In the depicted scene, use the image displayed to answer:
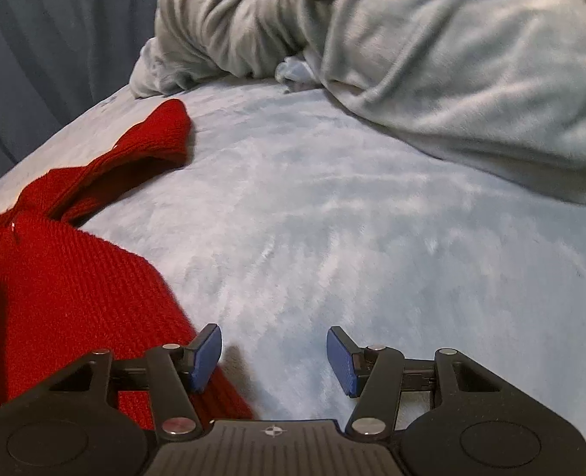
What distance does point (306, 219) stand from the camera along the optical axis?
237mm

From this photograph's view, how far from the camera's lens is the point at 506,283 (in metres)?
0.16

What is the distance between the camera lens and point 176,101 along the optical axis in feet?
1.33

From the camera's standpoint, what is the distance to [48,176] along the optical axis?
0.41 m

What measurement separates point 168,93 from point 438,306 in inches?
29.84

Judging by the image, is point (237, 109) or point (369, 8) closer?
point (369, 8)

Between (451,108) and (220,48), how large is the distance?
0.43m

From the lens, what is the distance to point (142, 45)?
1.00 m

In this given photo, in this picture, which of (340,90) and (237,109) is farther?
(237,109)

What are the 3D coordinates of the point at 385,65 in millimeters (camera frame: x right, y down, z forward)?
(79, -146, 241)

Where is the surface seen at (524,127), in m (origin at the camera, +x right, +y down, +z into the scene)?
(0.156, -0.076, 0.170)

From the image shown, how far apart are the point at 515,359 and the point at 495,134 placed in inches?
5.92

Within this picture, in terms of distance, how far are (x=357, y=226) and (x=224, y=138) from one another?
0.23 meters

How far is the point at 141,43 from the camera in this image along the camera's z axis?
99.3cm

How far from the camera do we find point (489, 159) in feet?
0.70

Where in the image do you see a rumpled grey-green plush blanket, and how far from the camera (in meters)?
(450, 63), 0.198 meters

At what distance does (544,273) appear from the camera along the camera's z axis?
0.496 feet

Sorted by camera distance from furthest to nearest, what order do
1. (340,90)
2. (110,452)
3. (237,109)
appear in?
1. (237,109)
2. (340,90)
3. (110,452)
